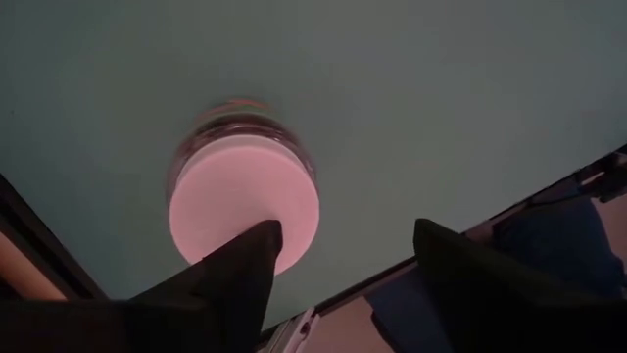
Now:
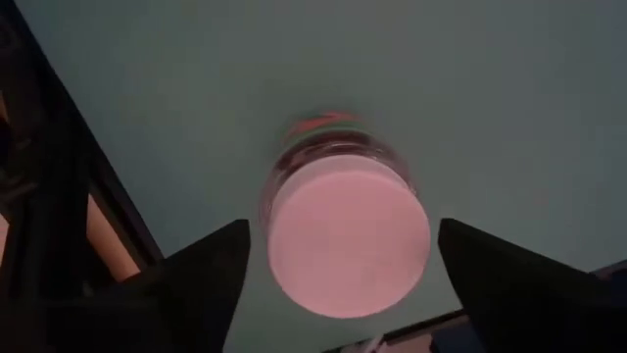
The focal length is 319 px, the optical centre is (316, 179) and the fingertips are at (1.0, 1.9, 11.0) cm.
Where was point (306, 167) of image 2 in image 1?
[206, 146]
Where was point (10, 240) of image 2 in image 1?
out of view
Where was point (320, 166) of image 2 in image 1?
[219, 143]
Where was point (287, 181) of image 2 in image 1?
[188, 161]
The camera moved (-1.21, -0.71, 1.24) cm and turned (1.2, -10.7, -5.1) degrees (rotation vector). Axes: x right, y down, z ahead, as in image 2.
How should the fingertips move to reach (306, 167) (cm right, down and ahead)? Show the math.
Match in image 1: (206, 146)
Lens distortion: small
With the camera's turn undone = (206, 146) rotated by (-1.2, 10.7, 5.1) degrees = (272, 147)
Shift in x = 272 - 306 = -34 px
Pixels from centre = 272 - 316 = -44 px
Depth = (focal length * move right - pixels from centre * move ahead) / shift = (319 * (-1.21) - (-44) * 1.24) / (-34) = (-385.99 - (-54.56)) / (-34) = -331.43 / (-34) = 9.7 cm
Right of the camera = (x - centre x) * depth / focal length = (306 - 316) * 9.7 / 319 = -0.3 cm
Down from the camera = (y - centre y) * depth / focal length = (167 - 179) * 9.7 / 319 = -0.4 cm
Offset = (right, down, depth) - fingertips = (-0.3, -0.4, 9.7) - (1.0, 1.9, 11.0) = (-1.3, -2.3, -1.3) cm
Between the fingers? no
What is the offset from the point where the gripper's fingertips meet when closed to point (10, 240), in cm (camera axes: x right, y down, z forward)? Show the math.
Match in image 1: out of view, so can't triangulate
Depth by eye: about 12.2 cm
Right of the camera: about -11.9 cm
Down from the camera: about 2.4 cm
Offset = (right, down, depth) - fingertips = (-11.9, 2.4, 12.2) - (1.0, 1.9, 11.0) = (-12.9, 0.5, 1.2) cm
Between the fingers? no
